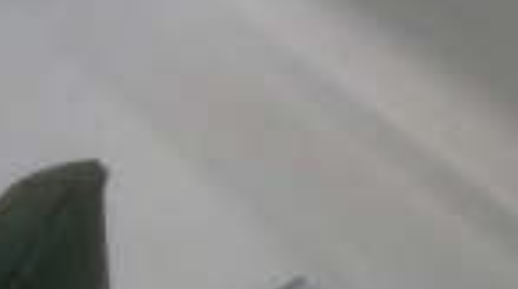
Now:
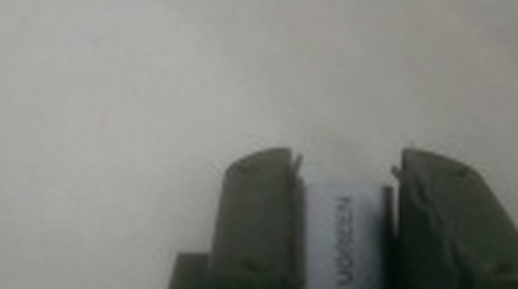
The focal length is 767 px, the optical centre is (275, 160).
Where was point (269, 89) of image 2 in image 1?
[280, 230]
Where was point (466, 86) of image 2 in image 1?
[413, 217]
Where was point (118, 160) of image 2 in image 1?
[181, 284]
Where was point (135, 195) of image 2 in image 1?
out of view
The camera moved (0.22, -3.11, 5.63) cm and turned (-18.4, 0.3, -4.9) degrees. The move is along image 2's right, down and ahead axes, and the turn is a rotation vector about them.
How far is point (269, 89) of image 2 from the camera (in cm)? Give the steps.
Match in image 1: (280, 230)
Lens distortion: small
With the camera's turn undone = (280, 230) rotated by (18.4, -0.3, 4.9) degrees = (281, -19)
Parallax in y = -19 - 89 = -108 px
Pixels from centre = -19 - 160 = -179 px
Depth = (focal length * move down - pixels from centre * move ahead) / parallax = (767 * (-3.11) - (-179) * 5.63) / (-108) = (-2385.37 - (-1007.77)) / (-108) = -1377.6 / (-108) = 12.8 cm
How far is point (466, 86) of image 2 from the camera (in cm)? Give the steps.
Match in image 1: (413, 217)
Lens distortion: small
With the camera's turn undone = (413, 217) rotated by (18.4, -0.3, 4.9) degrees = (418, -21)
Parallax in y = -21 - 86 = -107 px
Pixels from centre = -21 - 160 = -181 px
Depth = (focal length * move down - pixels from centre * move ahead) / parallax = (767 * (-3.11) - (-181) * 5.63) / (-107) = (-2385.37 - (-1019.03)) / (-107) = -1366.34 / (-107) = 12.8 cm
